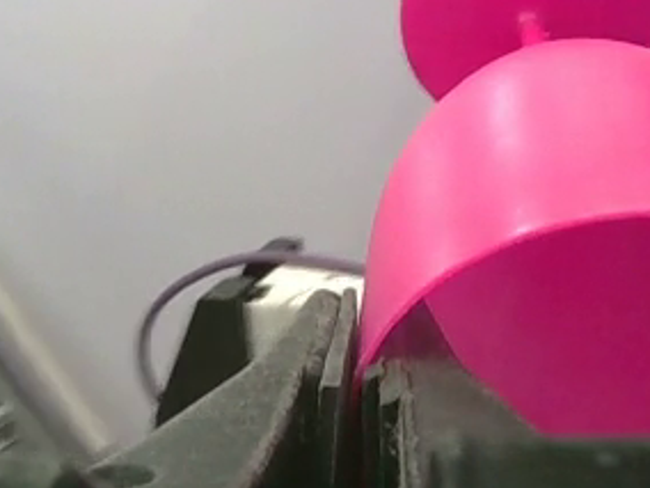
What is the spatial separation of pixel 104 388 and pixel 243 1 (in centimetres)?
40.5

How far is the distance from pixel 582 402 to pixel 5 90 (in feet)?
2.715

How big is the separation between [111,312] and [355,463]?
0.822 metres

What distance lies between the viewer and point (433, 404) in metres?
0.092

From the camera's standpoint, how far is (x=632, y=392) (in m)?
0.154

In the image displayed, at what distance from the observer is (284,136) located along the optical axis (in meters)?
0.851

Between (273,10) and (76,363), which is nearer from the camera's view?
(273,10)

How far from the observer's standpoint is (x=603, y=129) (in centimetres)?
11.5

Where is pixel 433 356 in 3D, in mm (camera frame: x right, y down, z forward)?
(13, 13, 109)

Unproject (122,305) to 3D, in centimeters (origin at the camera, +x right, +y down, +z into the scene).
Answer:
(-19.6, 6.0, 90.7)

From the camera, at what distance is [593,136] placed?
11.4 cm

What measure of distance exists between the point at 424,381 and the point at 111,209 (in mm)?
823

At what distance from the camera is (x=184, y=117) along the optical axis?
86.3 centimetres

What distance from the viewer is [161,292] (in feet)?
2.950

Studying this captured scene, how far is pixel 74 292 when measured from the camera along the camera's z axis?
35.92 inches

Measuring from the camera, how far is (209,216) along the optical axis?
2.876 ft

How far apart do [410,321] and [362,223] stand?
73.4 centimetres

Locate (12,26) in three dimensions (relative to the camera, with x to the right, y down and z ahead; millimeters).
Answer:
(-295, -207, 873)

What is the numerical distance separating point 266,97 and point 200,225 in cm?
13.9
